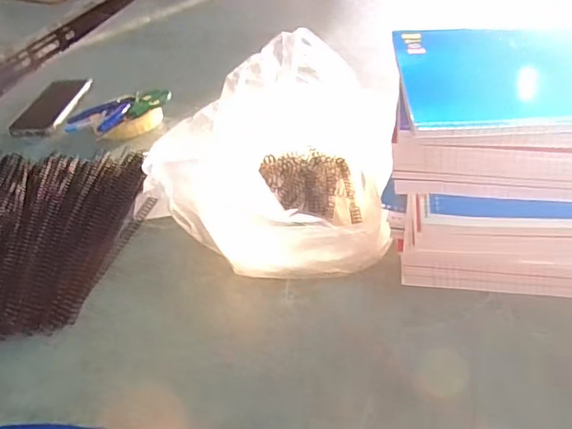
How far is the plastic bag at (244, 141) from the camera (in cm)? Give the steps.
Edges: (142, 163), (392, 163)
True size ≈ 29.0 cm
Size in pixels = 392 - 142 = 250 px
Focal length ≈ 510 px
Distance from the camera = focal length · true size / size in pixels = 510 · 29.0 / 250 = 59.2 cm
